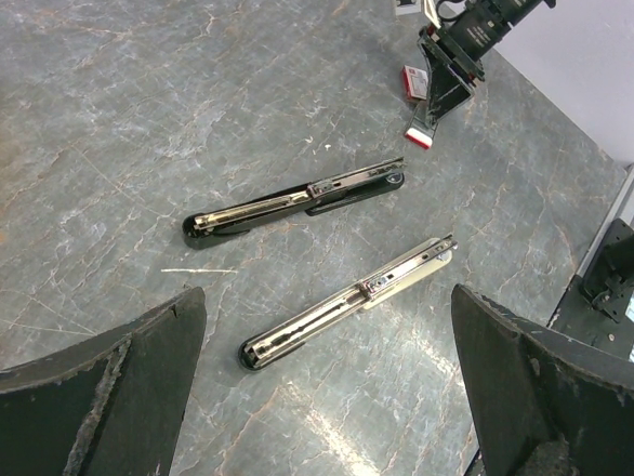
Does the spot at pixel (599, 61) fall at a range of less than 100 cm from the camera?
Yep.
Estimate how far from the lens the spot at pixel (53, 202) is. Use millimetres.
Roughly 389 mm.
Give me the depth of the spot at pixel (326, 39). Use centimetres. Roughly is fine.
Roughly 64 cm.
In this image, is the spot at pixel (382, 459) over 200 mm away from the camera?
Yep.
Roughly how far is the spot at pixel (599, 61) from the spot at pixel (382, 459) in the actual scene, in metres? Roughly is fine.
Roughly 0.78 m.
